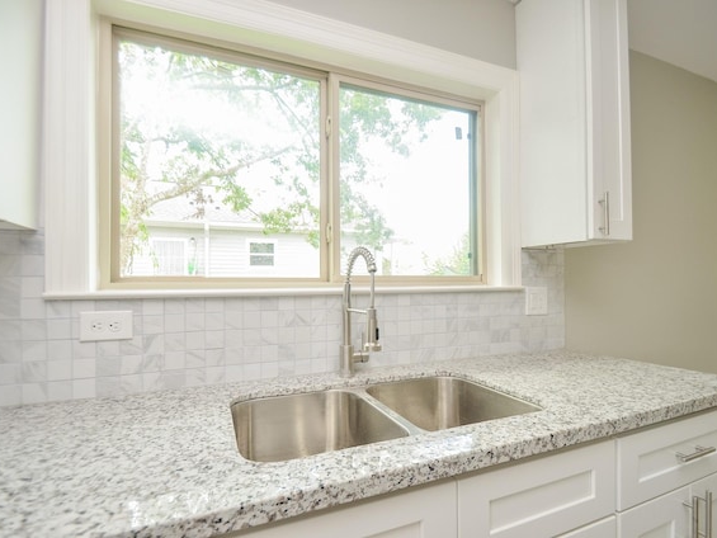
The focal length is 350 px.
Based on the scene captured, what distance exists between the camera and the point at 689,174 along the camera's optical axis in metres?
2.15

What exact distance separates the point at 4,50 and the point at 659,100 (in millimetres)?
2867

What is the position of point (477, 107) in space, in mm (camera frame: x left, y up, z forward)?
(-576, 783, 1700)

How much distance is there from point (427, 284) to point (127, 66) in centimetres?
138

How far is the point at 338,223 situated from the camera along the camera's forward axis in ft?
4.59

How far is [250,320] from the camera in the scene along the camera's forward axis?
45.4 inches

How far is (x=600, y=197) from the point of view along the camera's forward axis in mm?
1331

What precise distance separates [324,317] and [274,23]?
1.04 metres

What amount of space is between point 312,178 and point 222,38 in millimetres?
567

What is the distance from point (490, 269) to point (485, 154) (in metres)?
0.56

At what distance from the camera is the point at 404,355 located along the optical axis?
1381 millimetres

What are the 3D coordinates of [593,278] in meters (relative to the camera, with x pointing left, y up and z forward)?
(-1.18, -0.05, 1.78)

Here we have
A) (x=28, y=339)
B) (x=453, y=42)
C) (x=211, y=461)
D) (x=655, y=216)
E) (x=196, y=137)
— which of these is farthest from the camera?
(x=655, y=216)

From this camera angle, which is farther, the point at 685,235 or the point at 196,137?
the point at 685,235

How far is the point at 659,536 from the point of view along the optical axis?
3.05 feet

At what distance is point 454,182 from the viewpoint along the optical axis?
1.69 metres

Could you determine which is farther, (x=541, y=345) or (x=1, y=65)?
(x=541, y=345)

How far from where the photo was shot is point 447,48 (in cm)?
150

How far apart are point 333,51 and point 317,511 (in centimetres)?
142

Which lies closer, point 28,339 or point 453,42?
point 28,339

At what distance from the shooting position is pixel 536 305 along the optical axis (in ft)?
5.38

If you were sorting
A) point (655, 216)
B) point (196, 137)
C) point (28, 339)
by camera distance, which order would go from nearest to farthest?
point (28, 339), point (196, 137), point (655, 216)

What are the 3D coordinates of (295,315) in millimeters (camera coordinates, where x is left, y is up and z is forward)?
(224, -163, 1216)
